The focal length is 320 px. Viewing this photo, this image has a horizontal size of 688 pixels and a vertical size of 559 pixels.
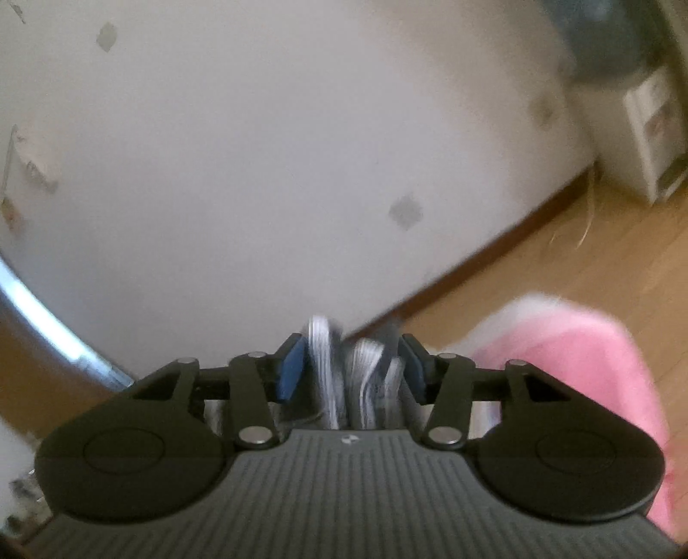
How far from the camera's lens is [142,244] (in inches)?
39.78

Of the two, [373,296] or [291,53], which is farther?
[373,296]

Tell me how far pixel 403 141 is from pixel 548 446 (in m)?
0.866

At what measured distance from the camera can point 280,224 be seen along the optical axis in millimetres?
968

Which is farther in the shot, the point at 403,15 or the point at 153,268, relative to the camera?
the point at 153,268

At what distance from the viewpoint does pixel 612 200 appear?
0.729m

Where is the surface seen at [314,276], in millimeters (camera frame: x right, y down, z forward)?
(-114, 25, 1074)

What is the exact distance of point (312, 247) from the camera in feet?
3.317

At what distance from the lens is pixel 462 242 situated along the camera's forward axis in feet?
3.259

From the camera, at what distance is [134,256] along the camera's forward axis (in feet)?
3.410

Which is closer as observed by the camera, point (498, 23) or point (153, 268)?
point (498, 23)

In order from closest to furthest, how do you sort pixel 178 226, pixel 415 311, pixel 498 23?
pixel 498 23
pixel 178 226
pixel 415 311

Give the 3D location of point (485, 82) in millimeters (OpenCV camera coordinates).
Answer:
(374, -506, 693)

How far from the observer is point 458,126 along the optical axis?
77.7cm

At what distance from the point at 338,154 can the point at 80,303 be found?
1.502 m

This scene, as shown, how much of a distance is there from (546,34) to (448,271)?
0.853 m

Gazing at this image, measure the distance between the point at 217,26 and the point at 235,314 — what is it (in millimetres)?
1010

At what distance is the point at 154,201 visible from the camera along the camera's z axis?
0.919 m

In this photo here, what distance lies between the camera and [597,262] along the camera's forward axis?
0.692 metres

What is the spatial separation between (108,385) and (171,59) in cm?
197.0

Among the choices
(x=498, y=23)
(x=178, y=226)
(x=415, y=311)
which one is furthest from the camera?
(x=415, y=311)

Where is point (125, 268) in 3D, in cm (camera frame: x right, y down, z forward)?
(-91.8, -0.1, 107.3)

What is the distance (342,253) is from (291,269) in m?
0.184
